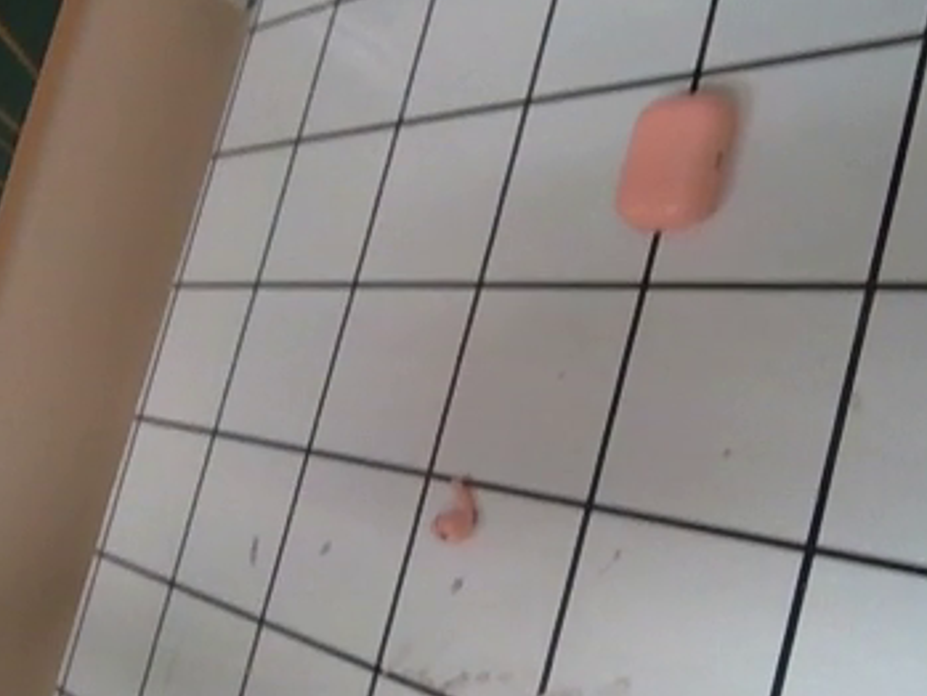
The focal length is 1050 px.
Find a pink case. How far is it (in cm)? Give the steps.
Pixel: (681, 136)
Endpoints: (662, 230), (690, 97)
Span in the image = sqrt((690 - 662)^2 + (230 - 97)^2) = 136 px
Physical span: about 5.7 cm
Depth = focal length * physical span / span in the image = 1050 * 5.7 / 136 = 44.0 cm
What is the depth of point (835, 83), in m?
0.417
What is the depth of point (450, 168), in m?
0.575
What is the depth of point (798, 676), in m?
0.370
